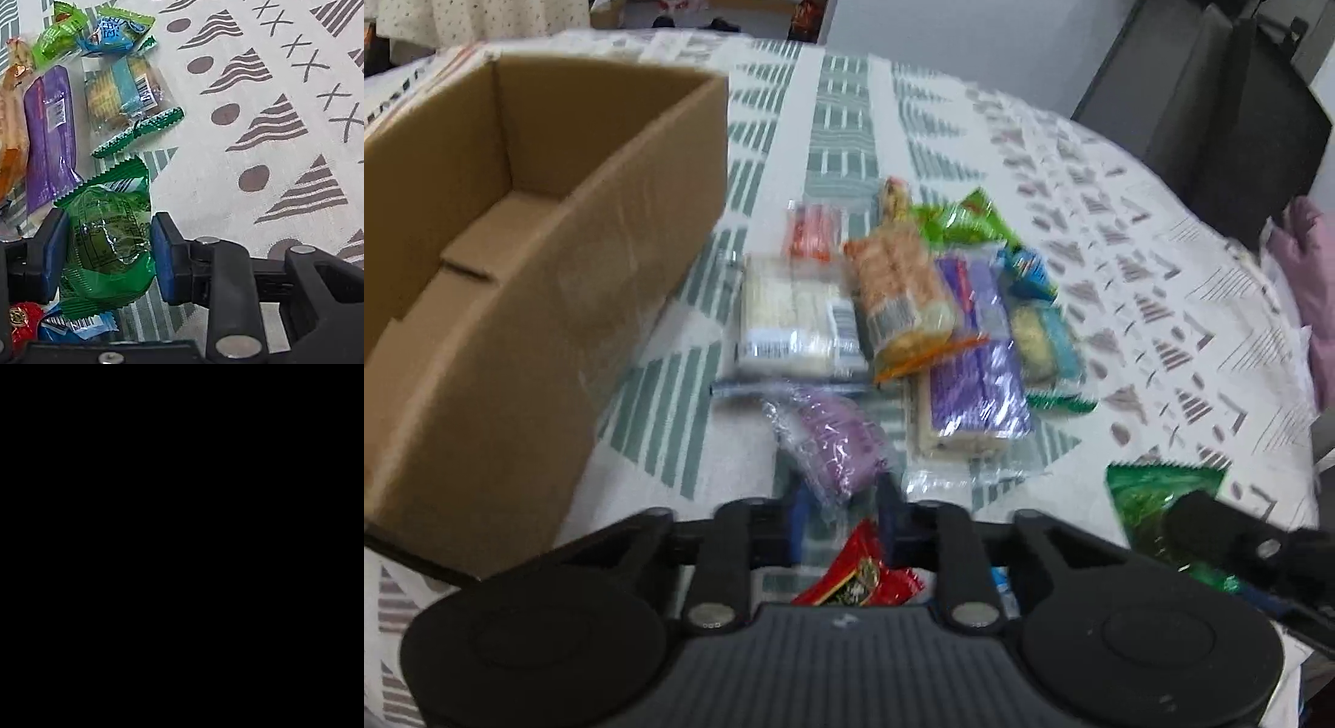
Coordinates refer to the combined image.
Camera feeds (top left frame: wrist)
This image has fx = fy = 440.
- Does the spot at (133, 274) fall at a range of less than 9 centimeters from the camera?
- no
